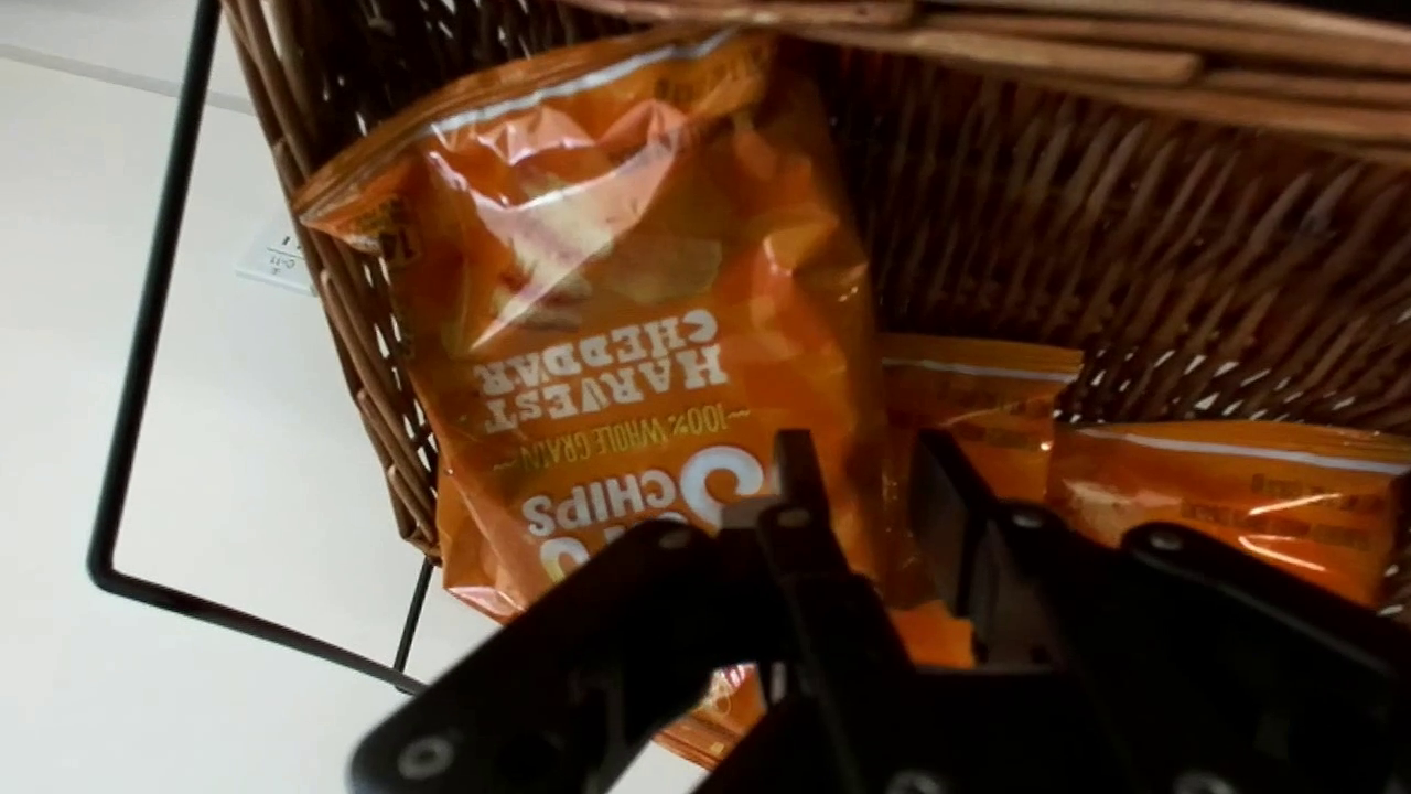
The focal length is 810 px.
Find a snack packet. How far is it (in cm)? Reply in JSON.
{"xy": [595, 211], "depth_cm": 16.9}
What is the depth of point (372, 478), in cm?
52.1
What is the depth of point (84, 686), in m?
0.48
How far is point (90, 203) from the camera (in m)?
0.60
